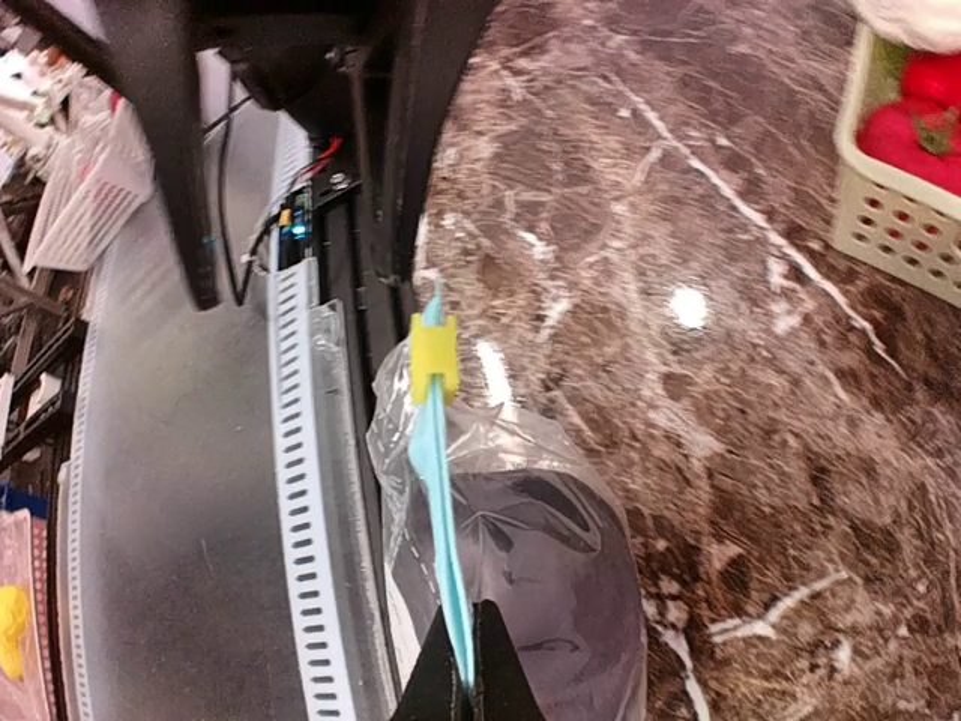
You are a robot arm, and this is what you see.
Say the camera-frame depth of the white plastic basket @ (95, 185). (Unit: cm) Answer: About 52.7cm
